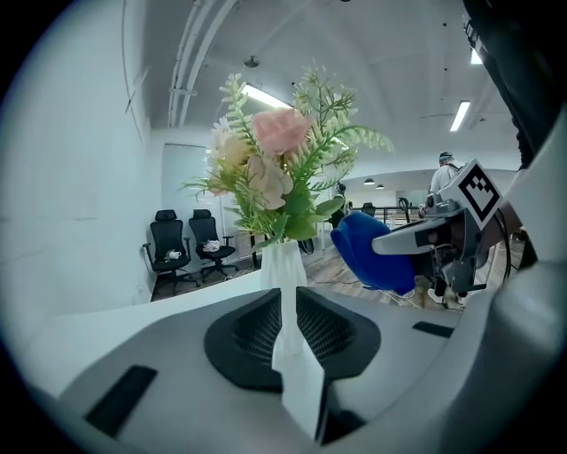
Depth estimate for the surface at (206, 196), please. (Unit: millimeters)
2280 mm

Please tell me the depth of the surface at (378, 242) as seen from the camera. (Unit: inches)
5.7 in

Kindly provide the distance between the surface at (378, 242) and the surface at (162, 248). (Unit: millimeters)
2441 mm

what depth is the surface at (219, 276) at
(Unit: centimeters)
202.2 cm

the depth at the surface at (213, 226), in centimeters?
229.6 cm

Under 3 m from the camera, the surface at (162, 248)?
yes

